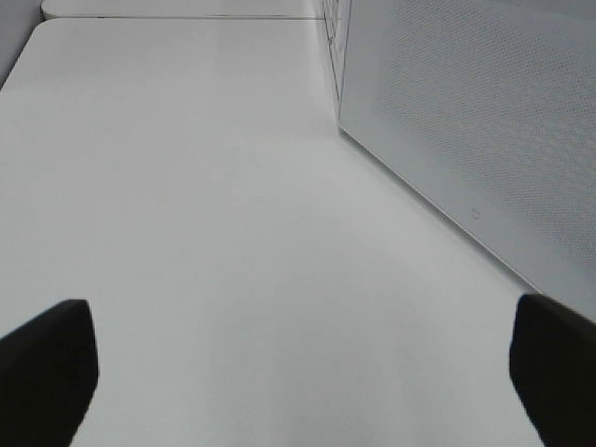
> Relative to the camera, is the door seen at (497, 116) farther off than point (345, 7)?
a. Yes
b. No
b. No
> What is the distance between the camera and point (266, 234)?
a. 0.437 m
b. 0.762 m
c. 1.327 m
a. 0.437 m
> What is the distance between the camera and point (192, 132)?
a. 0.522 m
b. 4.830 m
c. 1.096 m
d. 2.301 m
a. 0.522 m
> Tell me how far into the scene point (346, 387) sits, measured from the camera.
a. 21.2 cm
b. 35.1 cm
b. 35.1 cm
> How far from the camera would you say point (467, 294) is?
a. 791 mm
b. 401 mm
b. 401 mm
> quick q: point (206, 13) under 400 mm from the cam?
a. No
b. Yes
a. No
